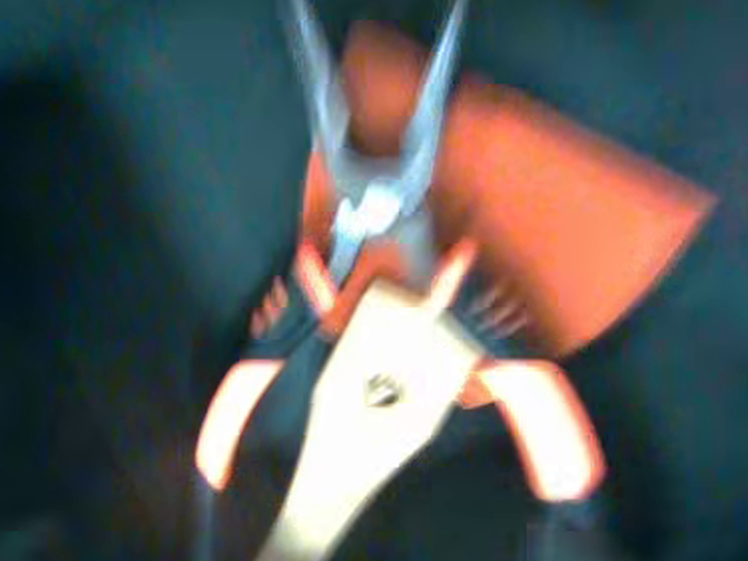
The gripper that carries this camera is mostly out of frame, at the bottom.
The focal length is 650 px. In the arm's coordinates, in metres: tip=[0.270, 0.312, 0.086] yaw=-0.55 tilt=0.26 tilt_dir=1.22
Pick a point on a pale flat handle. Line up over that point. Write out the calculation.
Pale flat handle: at (352, 436)
Spot straight below the gripper: (313, 391)
Offset right in the picture ≈ 0.011 m
Offset up in the picture ≈ -0.012 m
Picture right, in the arm's axes = (cos(yaw), sin(yaw)) = (cos(-0.55), sin(-0.55)) = (0.853, -0.523)
Picture up, in the arm's axes = (-sin(yaw), cos(yaw)) = (0.523, 0.853)
Move = offset right × picture right + offset up × picture up = 0.011 × (0.853, -0.523) + (-0.012) × (0.523, 0.853) = (0.003, -0.016) m
Target = tip + move = (0.270, 0.312) + (0.003, -0.016) = (0.273, 0.296) m
Distance to move = √(0.003² + (-0.016)²) = 0.016 m
Lined up before moving (within 0.02 m)? 0.016 < 0.02, so yes
